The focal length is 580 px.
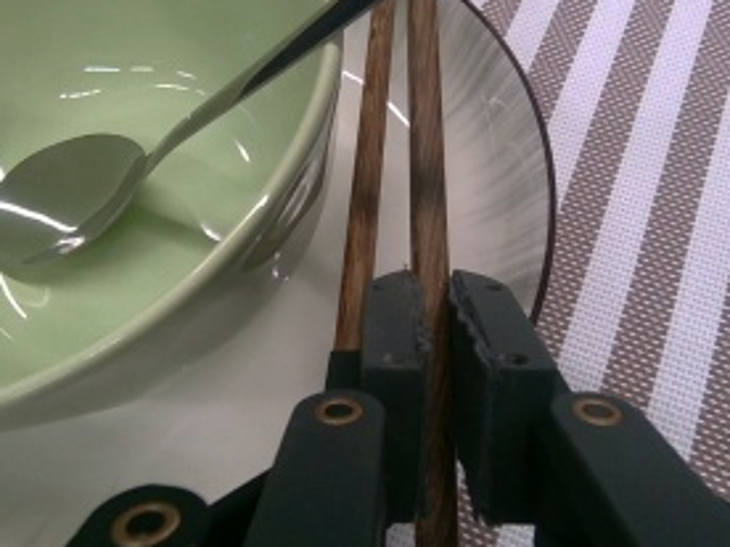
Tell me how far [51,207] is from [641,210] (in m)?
0.15

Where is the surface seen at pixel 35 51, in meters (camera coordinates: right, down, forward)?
(-0.082, -0.056, 0.146)

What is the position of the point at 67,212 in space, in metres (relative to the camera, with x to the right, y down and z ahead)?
(-0.072, -0.015, 0.140)

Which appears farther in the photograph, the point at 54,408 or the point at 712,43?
the point at 712,43

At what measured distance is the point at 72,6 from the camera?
0.14 m

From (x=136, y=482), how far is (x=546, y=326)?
10.2cm

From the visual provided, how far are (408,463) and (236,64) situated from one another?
0.11 m

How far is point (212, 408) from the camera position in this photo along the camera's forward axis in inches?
5.25

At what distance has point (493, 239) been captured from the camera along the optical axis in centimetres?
13.4

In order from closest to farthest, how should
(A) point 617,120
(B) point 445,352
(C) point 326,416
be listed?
(C) point 326,416, (B) point 445,352, (A) point 617,120

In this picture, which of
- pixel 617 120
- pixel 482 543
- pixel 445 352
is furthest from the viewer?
pixel 617 120

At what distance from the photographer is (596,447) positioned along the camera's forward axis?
0.06 meters

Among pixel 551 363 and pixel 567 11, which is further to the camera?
pixel 567 11

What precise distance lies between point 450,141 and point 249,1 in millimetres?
60

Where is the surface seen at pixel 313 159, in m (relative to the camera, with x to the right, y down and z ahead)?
(-0.008, -0.017, 0.086)

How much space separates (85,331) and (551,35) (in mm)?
160

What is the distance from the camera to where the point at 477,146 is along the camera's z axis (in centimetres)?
14.5

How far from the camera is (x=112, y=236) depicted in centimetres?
14.3

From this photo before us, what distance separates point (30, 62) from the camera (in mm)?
147

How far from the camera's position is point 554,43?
0.18m

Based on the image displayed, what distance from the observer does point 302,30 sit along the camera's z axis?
0.09 metres

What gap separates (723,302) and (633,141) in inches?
2.04

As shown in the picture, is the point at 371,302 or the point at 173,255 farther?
the point at 173,255
